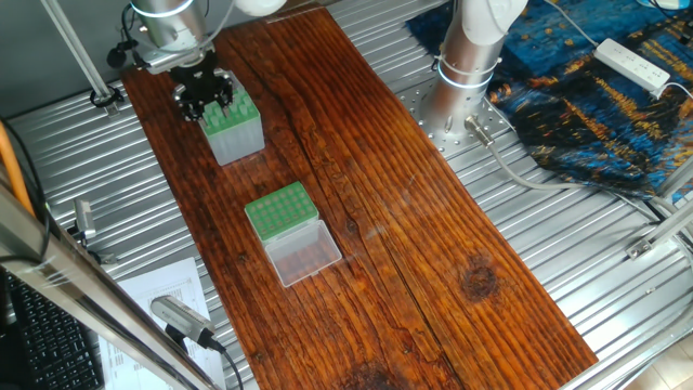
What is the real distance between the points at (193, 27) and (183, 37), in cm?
2.2
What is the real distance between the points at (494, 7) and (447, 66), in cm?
19.2
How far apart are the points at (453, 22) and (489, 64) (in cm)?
12.1
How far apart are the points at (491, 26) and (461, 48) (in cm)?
8.1
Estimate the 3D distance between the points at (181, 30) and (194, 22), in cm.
2.6
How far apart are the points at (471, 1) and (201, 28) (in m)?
0.48
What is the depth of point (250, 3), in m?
0.69
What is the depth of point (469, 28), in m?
0.97
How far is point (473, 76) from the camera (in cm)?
107.7
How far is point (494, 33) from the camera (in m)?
0.97
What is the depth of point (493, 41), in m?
1.00
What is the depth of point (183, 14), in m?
0.77
